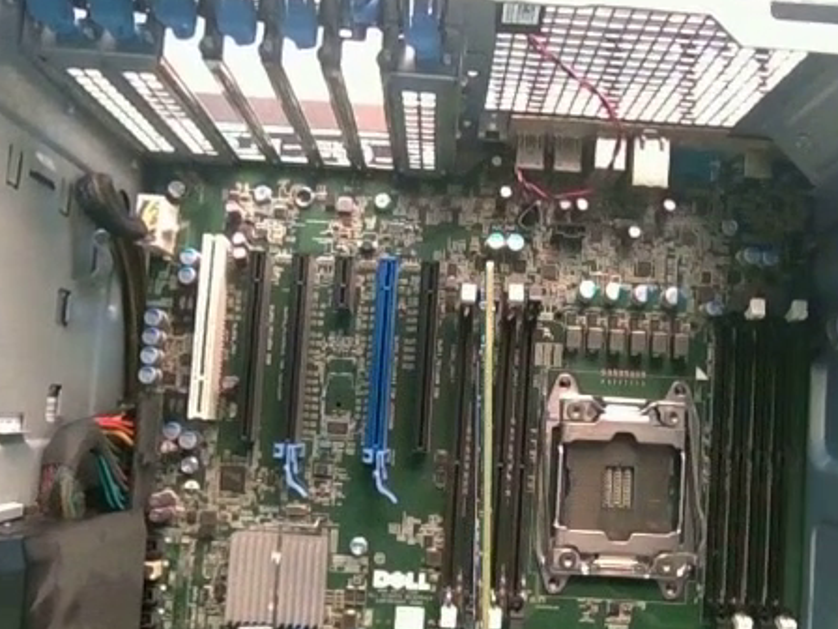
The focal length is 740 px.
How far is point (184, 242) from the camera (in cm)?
35.9
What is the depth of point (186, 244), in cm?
35.9
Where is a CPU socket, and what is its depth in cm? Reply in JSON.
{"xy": [614, 467], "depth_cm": 35.5}
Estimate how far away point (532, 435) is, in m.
0.356
